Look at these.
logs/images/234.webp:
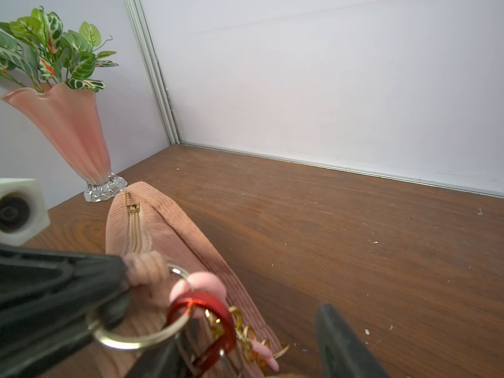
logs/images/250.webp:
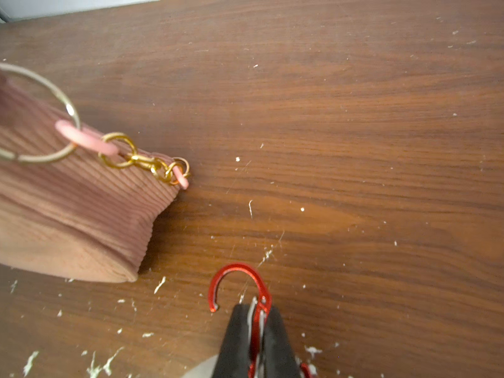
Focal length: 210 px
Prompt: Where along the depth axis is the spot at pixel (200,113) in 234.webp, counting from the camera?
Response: It's roughly 695 millimetres from the lens.

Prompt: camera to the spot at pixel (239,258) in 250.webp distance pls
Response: Roughly 171 millimetres from the viewpoint.

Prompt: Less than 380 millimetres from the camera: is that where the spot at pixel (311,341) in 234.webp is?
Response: yes

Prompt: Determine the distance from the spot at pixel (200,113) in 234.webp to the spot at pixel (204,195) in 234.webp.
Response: About 312 millimetres, straight-line.

